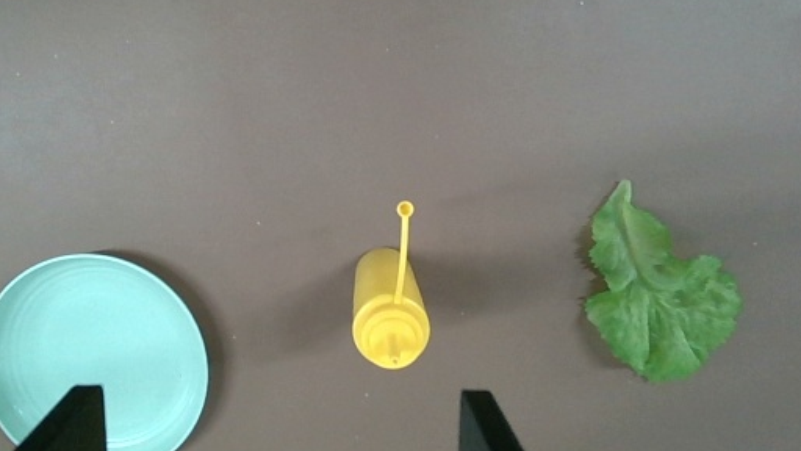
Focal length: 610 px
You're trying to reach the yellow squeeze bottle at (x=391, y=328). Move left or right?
Right.
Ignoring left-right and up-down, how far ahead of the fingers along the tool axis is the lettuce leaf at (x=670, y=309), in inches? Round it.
Approx. 13 inches.
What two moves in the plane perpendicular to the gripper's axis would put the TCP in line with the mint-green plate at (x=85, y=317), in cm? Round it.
20 centimeters to the left, 10 centimeters down.
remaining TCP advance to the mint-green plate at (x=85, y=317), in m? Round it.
Approx. 0.36 meters.
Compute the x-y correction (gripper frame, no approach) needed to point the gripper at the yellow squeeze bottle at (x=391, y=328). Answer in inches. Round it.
2 inches to the right, 2 inches down.
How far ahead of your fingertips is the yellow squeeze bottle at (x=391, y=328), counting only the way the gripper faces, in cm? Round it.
Approx. 20 centimeters.
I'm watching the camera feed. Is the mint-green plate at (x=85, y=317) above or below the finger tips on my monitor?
Above.
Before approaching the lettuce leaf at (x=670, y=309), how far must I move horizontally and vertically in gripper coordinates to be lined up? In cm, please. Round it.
30 centimeters to the right, 8 centimeters down.
